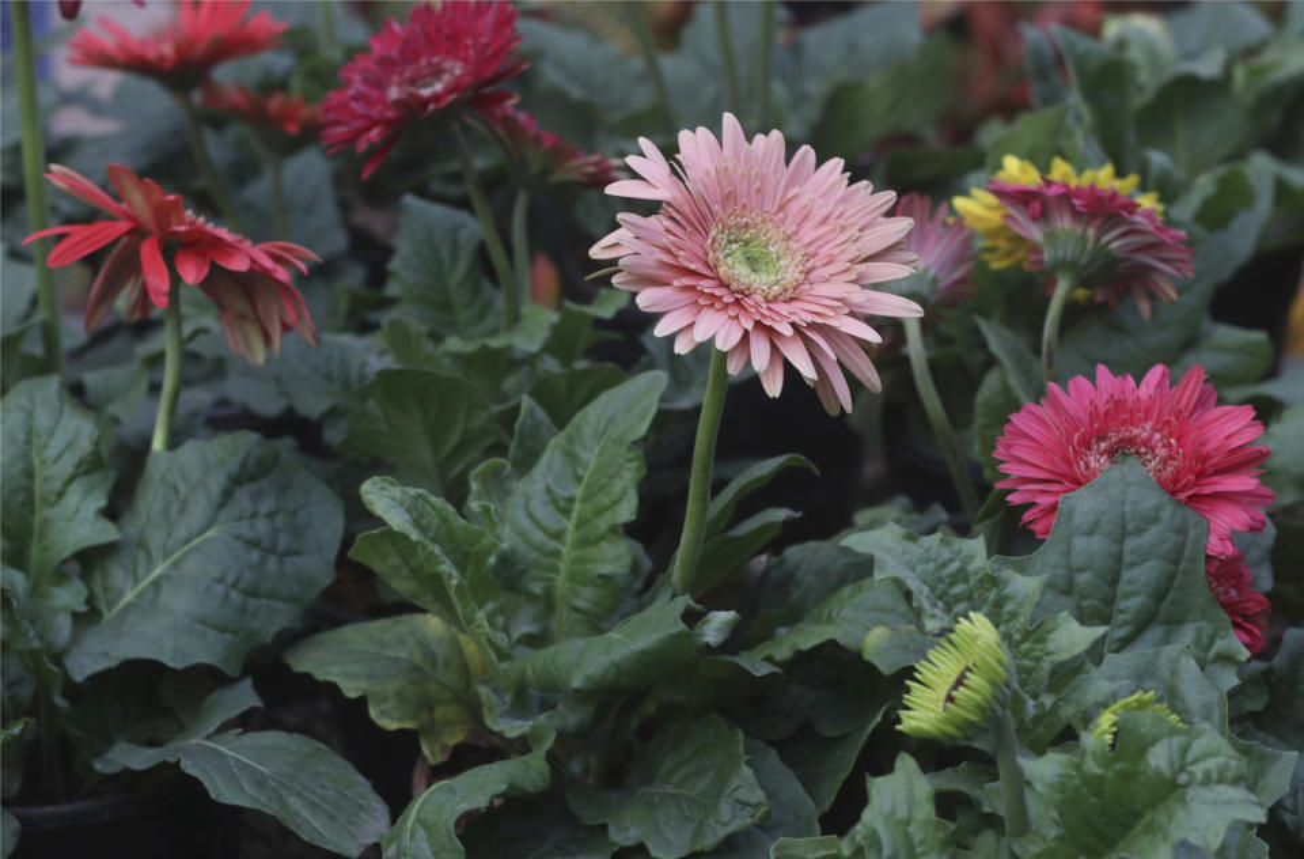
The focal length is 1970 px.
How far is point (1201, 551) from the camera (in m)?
0.588
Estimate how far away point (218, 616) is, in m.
0.661
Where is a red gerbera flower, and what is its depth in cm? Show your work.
Location: (192, 257)
Endpoints: (48, 178), (311, 320)
Apparent size = √((311 - 48)² + (320 - 178)²) = 299 px
Actual size ≈ 9.9 cm
Depth = focal length × actual size / apparent size = 1970 × 9.9 / 299 = 65.2 cm
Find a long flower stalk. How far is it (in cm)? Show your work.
Location: (700, 476)
Endpoints: (681, 593), (719, 351)
Apparent size = √((719 - 681)² + (593 - 351)²) = 245 px
Actual size ≈ 7.4 cm
Depth = focal length × actual size / apparent size = 1970 × 7.4 / 245 = 59.5 cm
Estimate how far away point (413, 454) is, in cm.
73.0
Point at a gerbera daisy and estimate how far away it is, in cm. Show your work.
Location: (761, 257)
Endpoints: (614, 184), (921, 314)
Apparent size = √((921 - 614)² + (314 - 184)²) = 333 px
Actual size ≈ 9.5 cm
Depth = focal length × actual size / apparent size = 1970 × 9.5 / 333 = 56.2 cm
